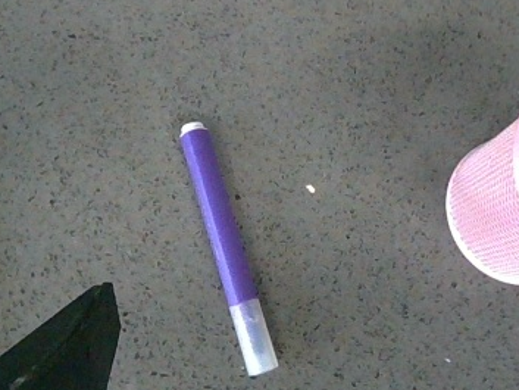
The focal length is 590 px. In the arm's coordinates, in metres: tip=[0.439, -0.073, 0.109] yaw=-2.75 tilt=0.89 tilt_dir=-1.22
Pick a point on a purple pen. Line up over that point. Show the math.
Purple pen: pixel (255, 339)
Where the gripper would land: (281, 373)
Gap right in the picture ≈ -0.015 m
Gap up in the picture ≈ 0.015 m
Picture right, in the arm's axes = (cos(yaw), sin(yaw)) = (cos(-2.75), sin(-2.75)) = (-0.924, -0.382)
Picture up, in the arm's axes = (-sin(yaw), cos(yaw)) = (0.382, -0.924)
Move = gap right × picture right + gap up × picture up = -0.015 × (-0.924, -0.382) + 0.015 × (0.382, -0.924) = (0.020, -0.008) m
New position = tip + move = (0.439, -0.073) + (0.020, -0.008) = (0.459, -0.081) m
Length of the move = √(0.020² + (-0.008)²) = 0.022 m
Lined up to begin with (within 0.02 m)? 0.022 ≥ 0.02, so no
